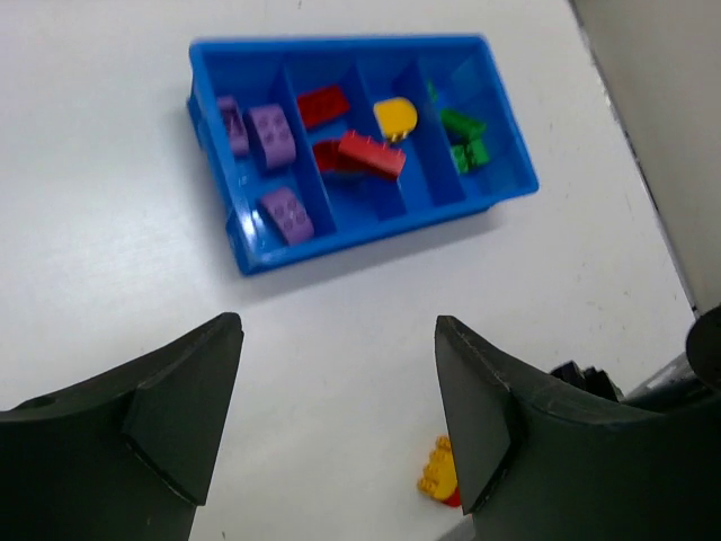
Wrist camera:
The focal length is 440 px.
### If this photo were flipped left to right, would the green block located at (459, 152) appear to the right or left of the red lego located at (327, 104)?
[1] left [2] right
[1] left

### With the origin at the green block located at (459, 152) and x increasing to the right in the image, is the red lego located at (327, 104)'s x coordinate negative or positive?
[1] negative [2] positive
[1] negative

